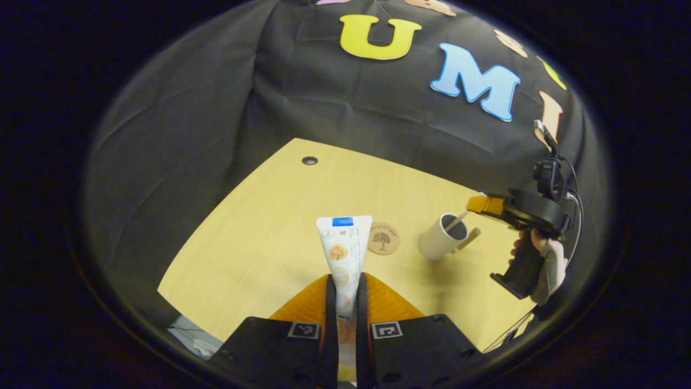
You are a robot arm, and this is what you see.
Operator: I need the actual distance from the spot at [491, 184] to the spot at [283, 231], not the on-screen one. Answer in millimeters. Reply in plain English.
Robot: Best guess: 988mm.
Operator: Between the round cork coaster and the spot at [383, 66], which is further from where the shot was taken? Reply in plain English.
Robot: The farther one is the spot at [383, 66].
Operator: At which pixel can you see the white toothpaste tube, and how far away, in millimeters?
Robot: [343, 246], 111mm
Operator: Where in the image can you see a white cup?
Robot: [439, 241]
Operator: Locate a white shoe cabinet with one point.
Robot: I don't see any white shoe cabinet in this image.
